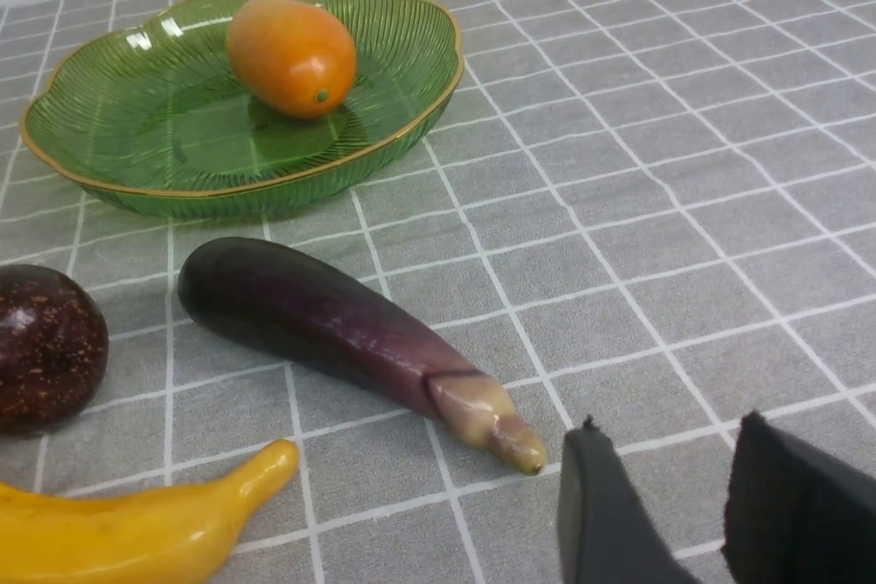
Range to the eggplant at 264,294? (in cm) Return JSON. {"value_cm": 28}
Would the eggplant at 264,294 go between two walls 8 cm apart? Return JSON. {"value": true}
